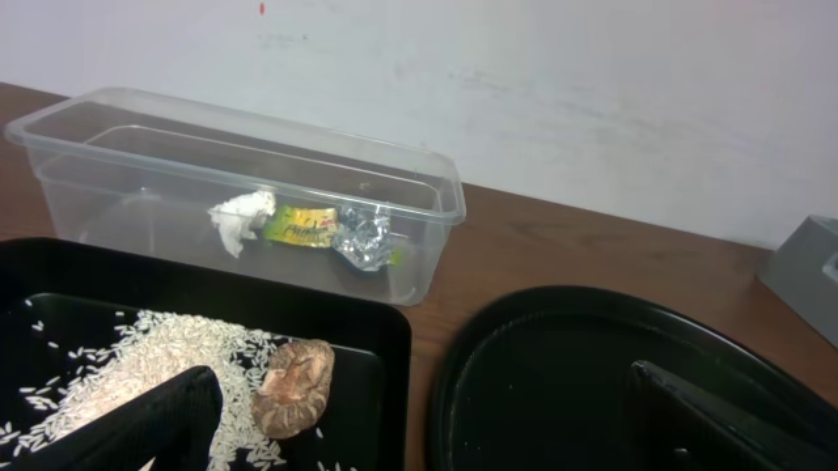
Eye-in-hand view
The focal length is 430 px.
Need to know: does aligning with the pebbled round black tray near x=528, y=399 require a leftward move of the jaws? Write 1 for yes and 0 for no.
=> 0
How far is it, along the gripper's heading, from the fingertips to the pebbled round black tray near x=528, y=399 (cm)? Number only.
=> 15.4
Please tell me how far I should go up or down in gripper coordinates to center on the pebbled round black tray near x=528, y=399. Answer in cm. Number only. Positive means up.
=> -17.1
